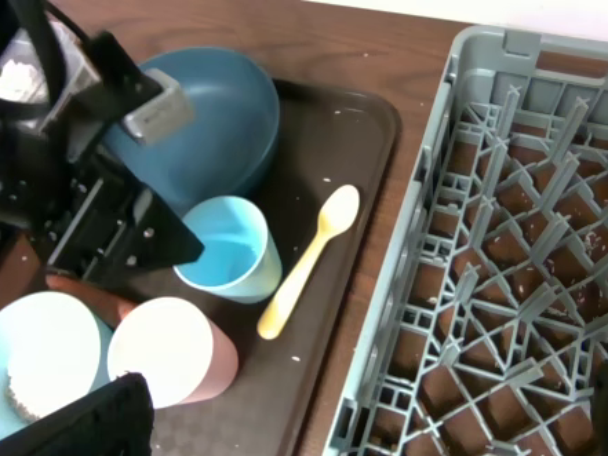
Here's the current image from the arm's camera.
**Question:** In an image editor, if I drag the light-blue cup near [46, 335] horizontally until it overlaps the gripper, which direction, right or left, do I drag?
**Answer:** right

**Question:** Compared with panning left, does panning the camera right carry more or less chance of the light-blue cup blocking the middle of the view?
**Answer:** less

